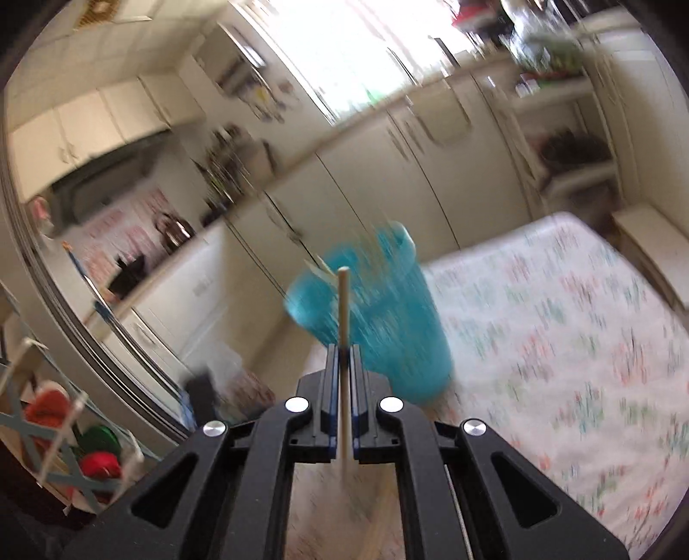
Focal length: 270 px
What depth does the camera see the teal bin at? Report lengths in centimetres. 20.9 centimeters.
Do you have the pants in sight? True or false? False.
